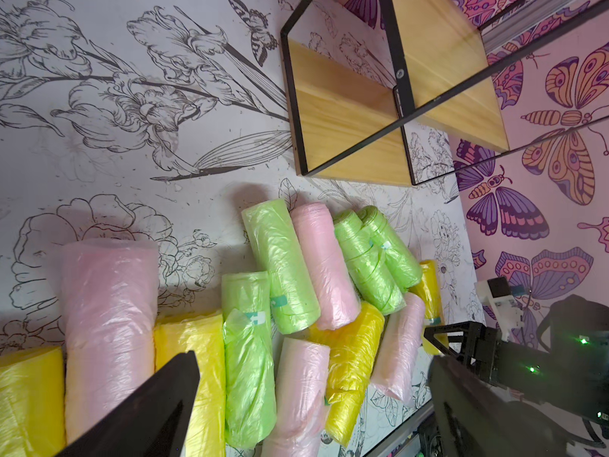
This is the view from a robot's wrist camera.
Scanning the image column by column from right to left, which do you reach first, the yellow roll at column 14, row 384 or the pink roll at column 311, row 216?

the pink roll

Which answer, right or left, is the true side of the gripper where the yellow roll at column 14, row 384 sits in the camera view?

left

